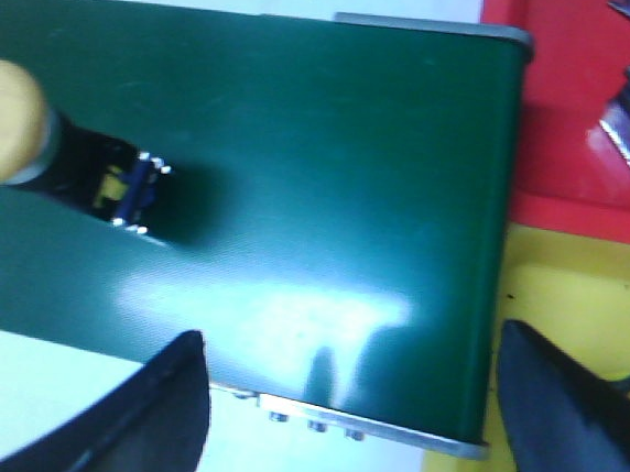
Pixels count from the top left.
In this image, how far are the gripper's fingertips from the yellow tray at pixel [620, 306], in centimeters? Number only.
17.7
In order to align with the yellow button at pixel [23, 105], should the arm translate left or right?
left
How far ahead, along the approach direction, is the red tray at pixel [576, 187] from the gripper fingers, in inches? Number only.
6.0
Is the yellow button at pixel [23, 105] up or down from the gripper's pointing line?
up
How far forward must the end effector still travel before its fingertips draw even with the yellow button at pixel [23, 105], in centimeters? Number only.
4.4
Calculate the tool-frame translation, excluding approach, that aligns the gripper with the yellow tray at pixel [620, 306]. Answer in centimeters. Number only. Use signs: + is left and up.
-11.9, -5.2
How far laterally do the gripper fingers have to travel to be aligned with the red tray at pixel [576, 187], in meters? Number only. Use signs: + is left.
-0.105
